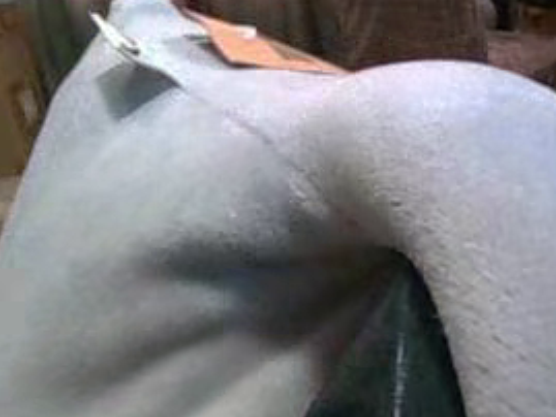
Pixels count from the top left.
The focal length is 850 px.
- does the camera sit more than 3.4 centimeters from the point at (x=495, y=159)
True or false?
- true
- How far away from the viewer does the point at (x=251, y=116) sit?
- Around 11.6 centimeters.
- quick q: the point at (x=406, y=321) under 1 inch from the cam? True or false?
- false
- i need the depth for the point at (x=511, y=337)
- About 6.1 centimeters.
